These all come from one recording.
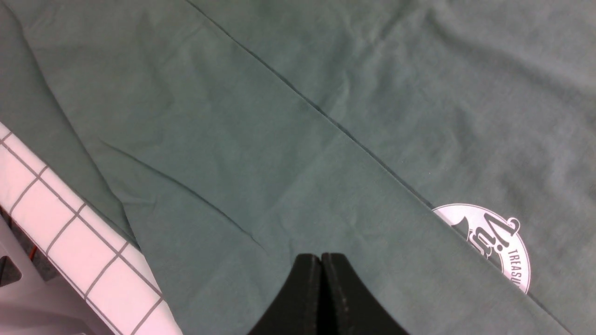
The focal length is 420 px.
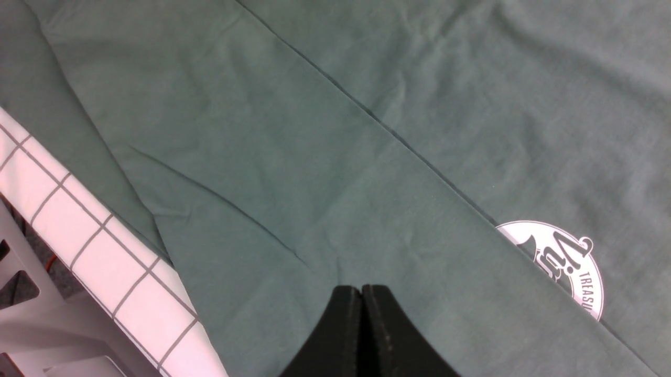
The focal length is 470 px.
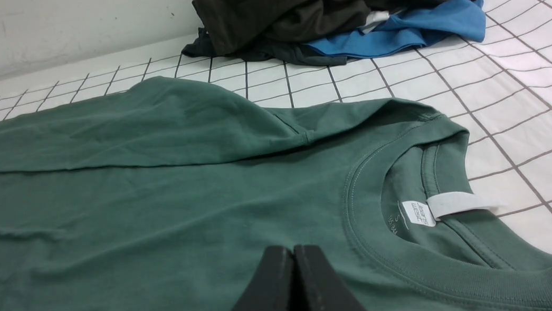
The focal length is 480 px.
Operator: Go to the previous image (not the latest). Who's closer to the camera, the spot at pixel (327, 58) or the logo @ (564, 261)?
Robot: the logo @ (564, 261)
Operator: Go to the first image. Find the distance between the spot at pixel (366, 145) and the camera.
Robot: 12.3 inches
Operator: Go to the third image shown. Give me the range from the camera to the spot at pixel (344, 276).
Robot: 12.0 inches
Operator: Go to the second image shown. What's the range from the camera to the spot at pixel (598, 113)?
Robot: 12.0 inches
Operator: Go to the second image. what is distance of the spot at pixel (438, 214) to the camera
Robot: 12.1 inches
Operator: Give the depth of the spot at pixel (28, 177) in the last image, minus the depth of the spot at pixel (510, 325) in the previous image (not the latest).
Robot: 8.8 inches
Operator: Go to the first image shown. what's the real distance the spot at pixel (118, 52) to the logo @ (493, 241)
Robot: 13.3 inches
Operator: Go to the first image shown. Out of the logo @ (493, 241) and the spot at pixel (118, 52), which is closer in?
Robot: the logo @ (493, 241)
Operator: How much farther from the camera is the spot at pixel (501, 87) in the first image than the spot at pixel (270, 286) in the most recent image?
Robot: 8.4 inches
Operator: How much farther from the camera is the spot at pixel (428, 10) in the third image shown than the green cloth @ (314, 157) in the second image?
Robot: 8.7 inches
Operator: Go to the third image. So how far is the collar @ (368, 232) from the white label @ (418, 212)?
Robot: 1.4 inches
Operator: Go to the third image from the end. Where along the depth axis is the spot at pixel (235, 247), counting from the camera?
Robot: 12.3 inches
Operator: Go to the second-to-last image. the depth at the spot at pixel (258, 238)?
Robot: 12.9 inches
